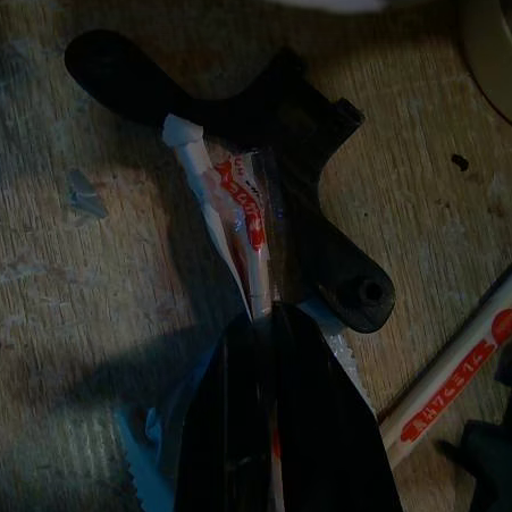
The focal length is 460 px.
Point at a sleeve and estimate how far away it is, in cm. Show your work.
Pixel: (478, 353)
Endpoints: (476, 311), (510, 340)
Apparent size = sqrt((510 - 476)**2 + (340 - 311)**2) = 45 px
True size ~ 1.4 cm
Distance from the camera = focal length * true size / apparent size = 460 * 1.4 / 45 = 14.3 cm
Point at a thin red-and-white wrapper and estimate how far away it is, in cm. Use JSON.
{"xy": [231, 211], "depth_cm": 10.1}
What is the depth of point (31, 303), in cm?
14.6
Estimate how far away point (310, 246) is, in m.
0.135
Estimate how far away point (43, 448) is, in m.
0.142
